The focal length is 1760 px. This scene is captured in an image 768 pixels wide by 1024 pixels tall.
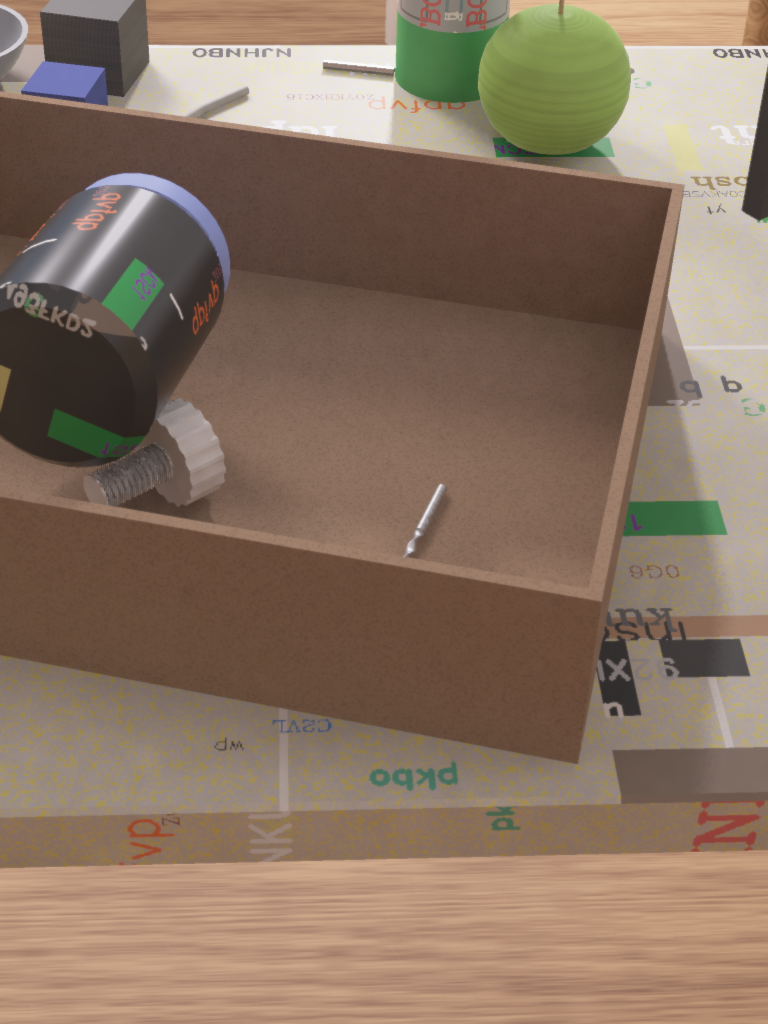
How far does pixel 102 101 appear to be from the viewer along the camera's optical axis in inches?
35.22

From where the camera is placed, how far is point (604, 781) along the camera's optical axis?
583 millimetres

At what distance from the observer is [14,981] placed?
1230 mm

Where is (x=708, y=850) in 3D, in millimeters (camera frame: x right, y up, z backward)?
(110, -115, -597)

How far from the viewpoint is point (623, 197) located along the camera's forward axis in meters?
0.738

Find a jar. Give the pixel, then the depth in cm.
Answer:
(106, 318), 60.2 cm

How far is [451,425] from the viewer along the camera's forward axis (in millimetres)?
723

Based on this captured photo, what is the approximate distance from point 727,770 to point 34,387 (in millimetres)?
273

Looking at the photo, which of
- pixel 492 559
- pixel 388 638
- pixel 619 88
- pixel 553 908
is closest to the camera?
pixel 388 638

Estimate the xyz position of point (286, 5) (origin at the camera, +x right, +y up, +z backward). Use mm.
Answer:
(-135, 700, -2433)

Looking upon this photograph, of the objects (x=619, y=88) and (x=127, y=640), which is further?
(x=619, y=88)

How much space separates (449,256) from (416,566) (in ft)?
0.858

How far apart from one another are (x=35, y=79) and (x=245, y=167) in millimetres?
170

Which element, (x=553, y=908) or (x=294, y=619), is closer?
(x=294, y=619)

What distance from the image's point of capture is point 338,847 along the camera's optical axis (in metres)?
0.586

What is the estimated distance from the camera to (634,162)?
897mm

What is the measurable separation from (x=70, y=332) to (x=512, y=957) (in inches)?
30.70

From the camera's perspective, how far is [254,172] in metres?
0.772
